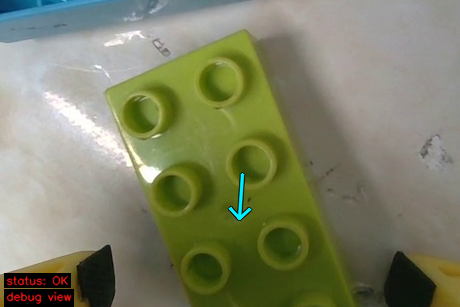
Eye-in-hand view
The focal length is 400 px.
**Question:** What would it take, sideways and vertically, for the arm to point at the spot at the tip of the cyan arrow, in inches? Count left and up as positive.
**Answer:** [0.1, 0.8]

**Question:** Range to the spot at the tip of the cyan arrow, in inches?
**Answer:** 3.1

